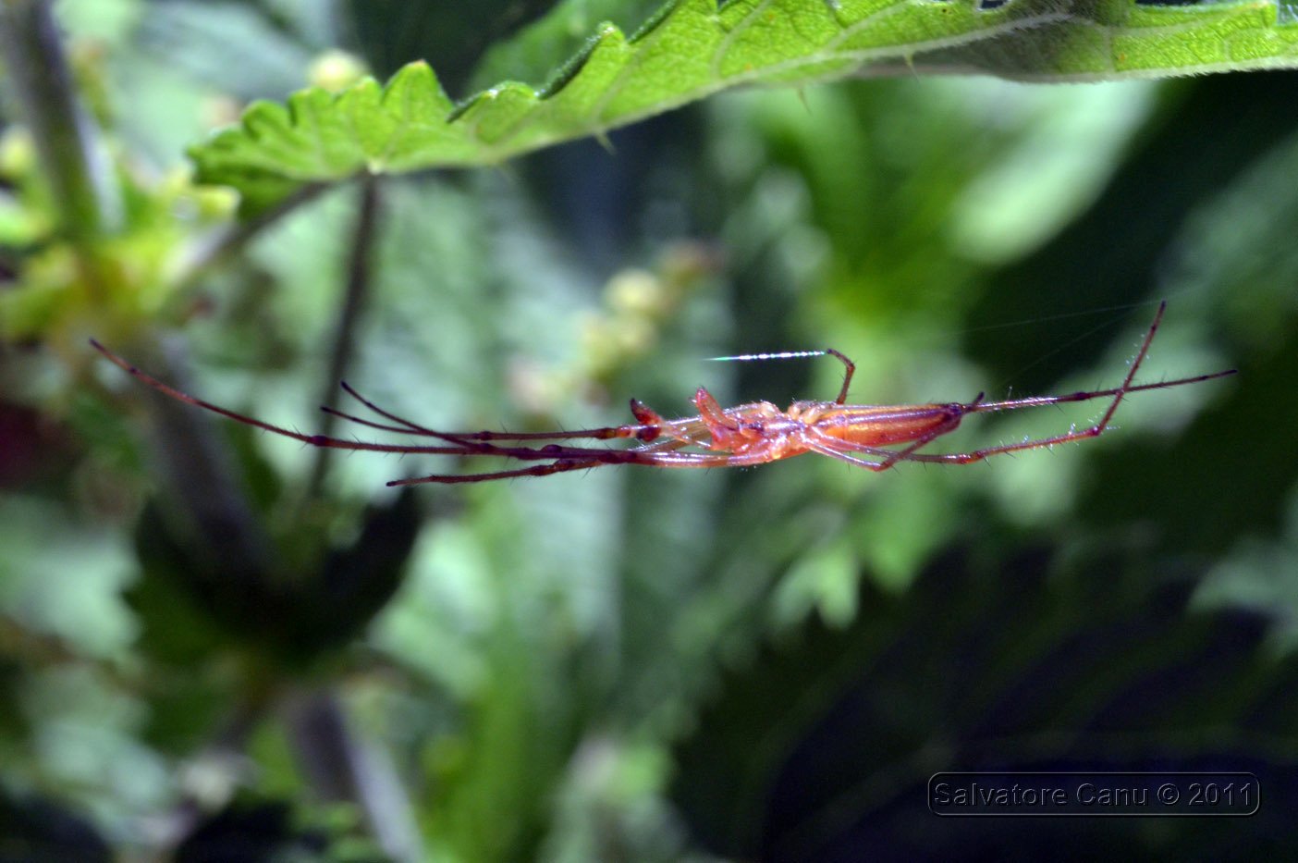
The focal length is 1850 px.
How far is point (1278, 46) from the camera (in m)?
0.05
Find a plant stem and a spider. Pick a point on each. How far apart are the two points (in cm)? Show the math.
Plant stem: pixel (348, 317), depth ≈ 7.3 cm
Spider: pixel (714, 425), depth ≈ 6.9 cm
Gap across the image ≈ 1.5 cm
Depth gap = 7.3 - 6.9 = 0.4 cm
Total distance = sqrt(gap across the image^2 + depth gap^2) = sqrt(1.5^2 + 0.4^2) = 1.6 cm
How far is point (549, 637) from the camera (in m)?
0.09
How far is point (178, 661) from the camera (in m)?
0.08
